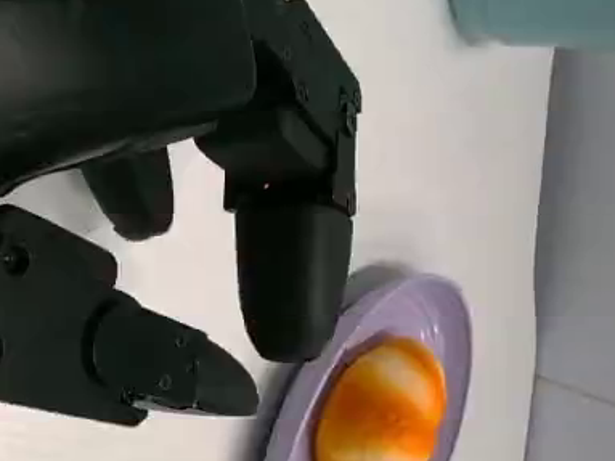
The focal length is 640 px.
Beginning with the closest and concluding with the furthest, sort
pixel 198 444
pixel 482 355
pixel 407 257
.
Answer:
pixel 198 444 < pixel 407 257 < pixel 482 355

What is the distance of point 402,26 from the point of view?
31.5cm

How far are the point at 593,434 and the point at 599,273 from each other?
0.546 ft

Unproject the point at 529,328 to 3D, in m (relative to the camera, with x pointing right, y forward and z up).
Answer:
(0.194, 0.566, -0.087)

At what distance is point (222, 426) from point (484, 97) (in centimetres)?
26.1

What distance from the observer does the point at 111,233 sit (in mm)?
203

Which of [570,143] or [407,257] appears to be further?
[570,143]

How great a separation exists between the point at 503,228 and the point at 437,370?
183 mm

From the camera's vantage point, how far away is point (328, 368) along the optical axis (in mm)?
274

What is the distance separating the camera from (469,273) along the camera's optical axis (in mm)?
444

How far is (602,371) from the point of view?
21.83 inches

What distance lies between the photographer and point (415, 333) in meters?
0.38

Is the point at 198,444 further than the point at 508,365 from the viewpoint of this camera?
No

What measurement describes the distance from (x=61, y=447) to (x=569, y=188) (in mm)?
438

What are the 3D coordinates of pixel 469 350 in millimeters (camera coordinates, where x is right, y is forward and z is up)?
(101, 399, -76)

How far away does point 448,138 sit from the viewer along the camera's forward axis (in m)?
0.38

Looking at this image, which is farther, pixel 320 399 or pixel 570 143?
pixel 570 143

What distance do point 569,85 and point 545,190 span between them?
8.4 centimetres

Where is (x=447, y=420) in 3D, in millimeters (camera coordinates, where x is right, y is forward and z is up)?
(91, 412, -124)

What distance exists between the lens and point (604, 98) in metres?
0.48

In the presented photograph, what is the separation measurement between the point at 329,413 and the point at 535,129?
288 millimetres

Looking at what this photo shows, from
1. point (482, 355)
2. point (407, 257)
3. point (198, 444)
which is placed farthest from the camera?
point (482, 355)

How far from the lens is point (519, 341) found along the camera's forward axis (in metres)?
0.55
